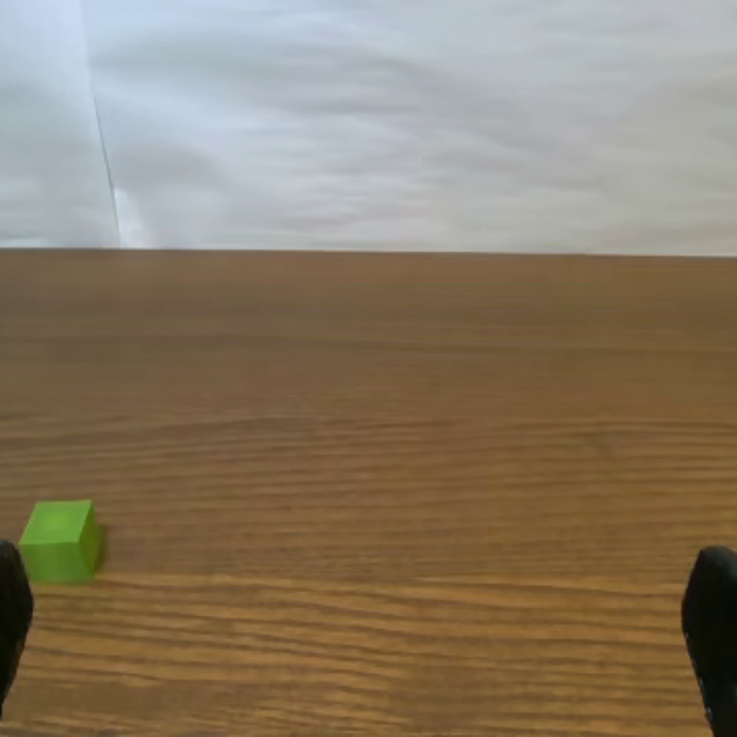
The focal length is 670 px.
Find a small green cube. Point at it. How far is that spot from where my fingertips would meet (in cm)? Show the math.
Where the fingertips would meet: at (359, 574), depth ≈ 9.8 cm
Small green cube: at (62, 535), depth ≈ 29.7 cm
Forward = object depth − fingertip depth = 29.7 − 9.8 = 19.9 cm
Right of the fingertips ≈ -13.2 cm
Down from the fingertips ≈ 4.2 cm
Straight-line distance = √(forward² + right² + down²) = √(19.9² + (-13.2)² + 4.2²) = 24.2 cm
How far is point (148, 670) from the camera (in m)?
0.270
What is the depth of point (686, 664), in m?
0.273
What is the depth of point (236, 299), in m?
0.549
